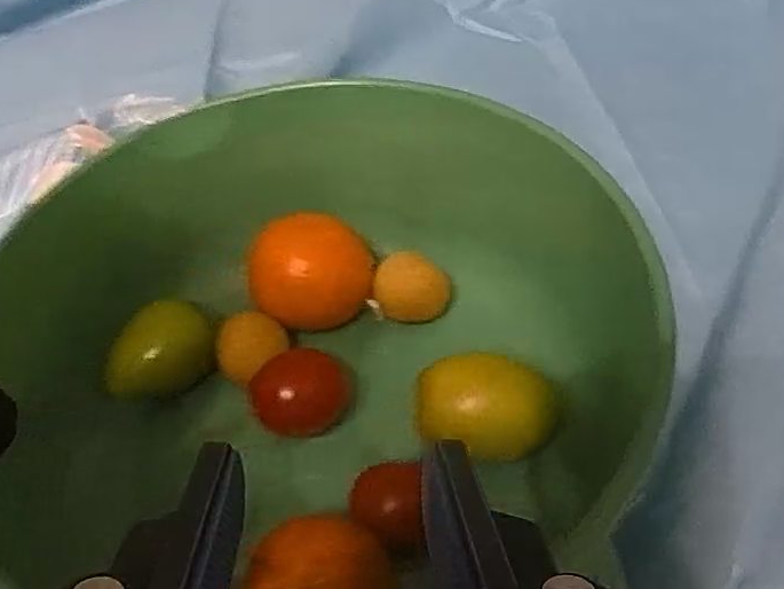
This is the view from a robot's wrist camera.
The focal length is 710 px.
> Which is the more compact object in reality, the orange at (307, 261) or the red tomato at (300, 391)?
red tomato
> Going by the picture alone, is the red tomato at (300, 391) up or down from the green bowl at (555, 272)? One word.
down
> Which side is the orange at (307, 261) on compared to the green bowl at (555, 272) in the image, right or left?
left
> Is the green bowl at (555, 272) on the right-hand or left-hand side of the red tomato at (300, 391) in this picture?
right
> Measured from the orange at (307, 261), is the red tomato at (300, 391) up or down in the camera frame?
down
